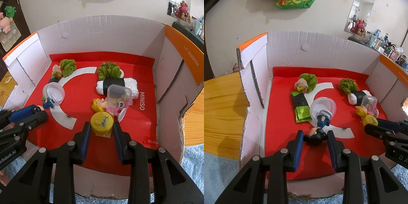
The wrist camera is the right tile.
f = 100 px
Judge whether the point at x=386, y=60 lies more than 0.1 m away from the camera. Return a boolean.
True
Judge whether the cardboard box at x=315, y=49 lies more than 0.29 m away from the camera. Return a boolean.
False
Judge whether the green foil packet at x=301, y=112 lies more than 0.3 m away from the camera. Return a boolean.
False
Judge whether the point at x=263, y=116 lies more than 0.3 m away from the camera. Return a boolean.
False
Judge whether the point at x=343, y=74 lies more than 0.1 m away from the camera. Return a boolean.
True
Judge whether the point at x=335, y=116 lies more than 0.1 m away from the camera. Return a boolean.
True
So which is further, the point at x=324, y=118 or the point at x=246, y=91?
point at x=324, y=118
